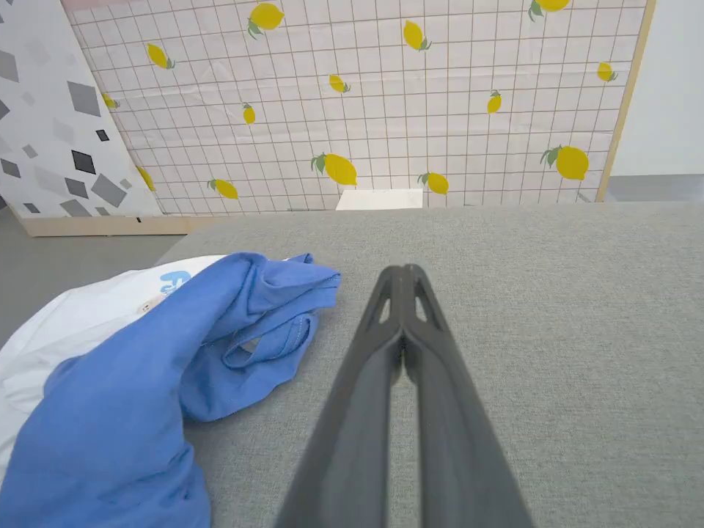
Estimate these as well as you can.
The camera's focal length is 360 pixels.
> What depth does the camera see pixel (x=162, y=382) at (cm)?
I'd estimate 19.6 centimeters.
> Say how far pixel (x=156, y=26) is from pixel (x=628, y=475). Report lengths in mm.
approx 1083 millimeters
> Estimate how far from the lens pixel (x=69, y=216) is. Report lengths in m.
It's roughly 1.237 meters from the lens.
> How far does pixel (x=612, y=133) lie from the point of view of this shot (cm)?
Close to 77.6 centimeters.
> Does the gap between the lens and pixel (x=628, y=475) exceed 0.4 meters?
nope
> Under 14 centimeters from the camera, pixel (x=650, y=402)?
nope
